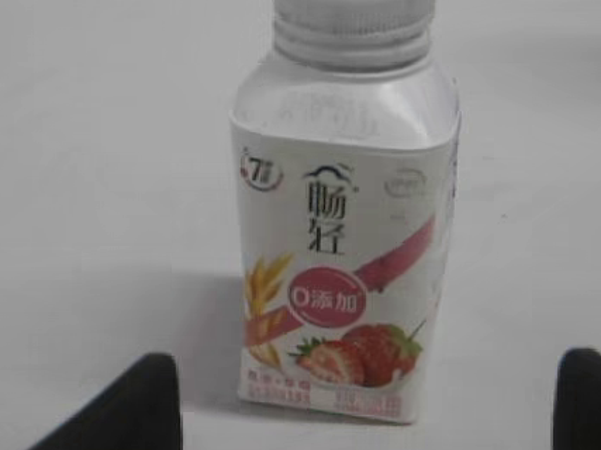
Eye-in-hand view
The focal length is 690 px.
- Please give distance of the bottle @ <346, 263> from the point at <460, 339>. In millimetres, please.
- Best guess: 76 millimetres.
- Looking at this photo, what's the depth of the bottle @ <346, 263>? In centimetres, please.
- The depth is 17.1 centimetres.
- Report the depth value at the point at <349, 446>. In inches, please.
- About 7.7 inches.
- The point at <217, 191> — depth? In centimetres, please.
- Around 31.0 centimetres.
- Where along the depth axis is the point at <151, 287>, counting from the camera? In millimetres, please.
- The depth is 256 millimetres.
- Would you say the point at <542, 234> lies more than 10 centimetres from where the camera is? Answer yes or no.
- yes
